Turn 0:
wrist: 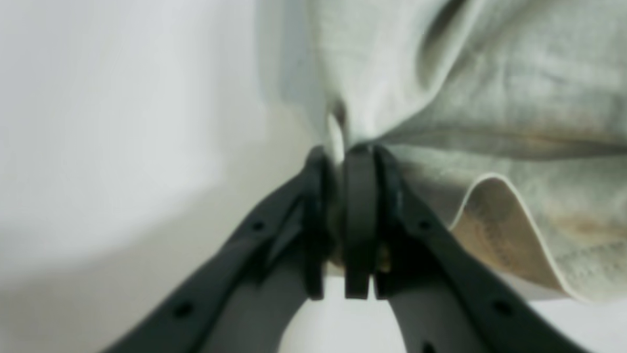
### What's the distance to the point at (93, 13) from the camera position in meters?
About 0.158m

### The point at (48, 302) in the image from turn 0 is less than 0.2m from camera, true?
Yes

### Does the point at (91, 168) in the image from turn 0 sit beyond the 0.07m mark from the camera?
Yes

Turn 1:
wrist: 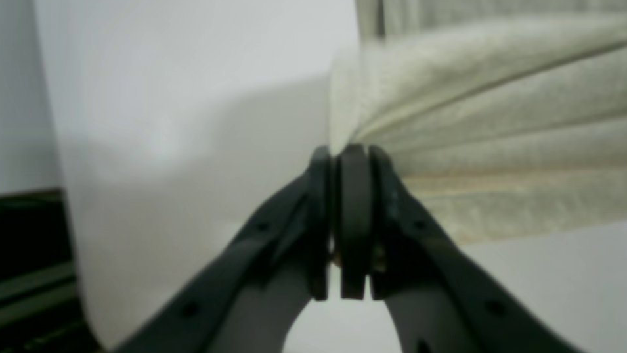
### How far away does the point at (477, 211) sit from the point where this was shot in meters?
About 0.152m

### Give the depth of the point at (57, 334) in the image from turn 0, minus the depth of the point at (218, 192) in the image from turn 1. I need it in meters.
-0.096m

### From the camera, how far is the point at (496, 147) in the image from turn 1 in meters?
About 0.144m

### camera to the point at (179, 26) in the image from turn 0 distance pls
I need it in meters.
About 0.147m

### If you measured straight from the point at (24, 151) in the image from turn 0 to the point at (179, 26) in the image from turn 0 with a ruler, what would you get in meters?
About 0.087m

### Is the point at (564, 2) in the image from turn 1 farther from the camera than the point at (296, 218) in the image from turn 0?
Yes

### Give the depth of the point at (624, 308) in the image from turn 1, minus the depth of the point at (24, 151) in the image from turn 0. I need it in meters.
-0.026m

